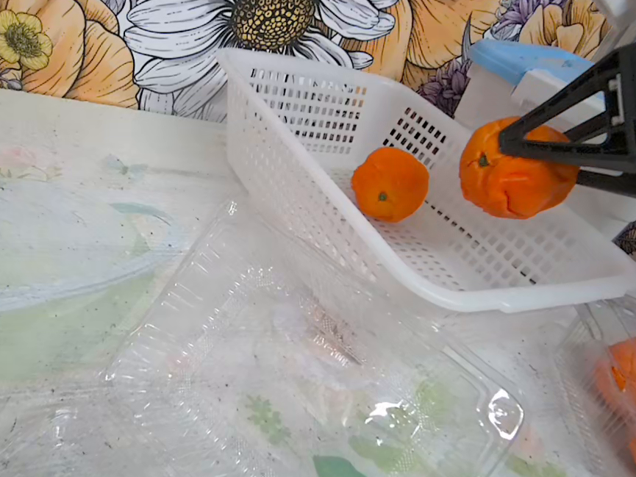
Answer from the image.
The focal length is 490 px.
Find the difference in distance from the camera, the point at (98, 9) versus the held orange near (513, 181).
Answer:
0.130 m.
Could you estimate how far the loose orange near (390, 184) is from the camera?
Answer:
0.523 m.
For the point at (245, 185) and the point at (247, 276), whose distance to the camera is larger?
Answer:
The point at (245, 185).
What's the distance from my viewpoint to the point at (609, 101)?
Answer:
0.342 m.
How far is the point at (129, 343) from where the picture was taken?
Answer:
0.293 m.
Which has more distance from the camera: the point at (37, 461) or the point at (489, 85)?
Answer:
The point at (489, 85).
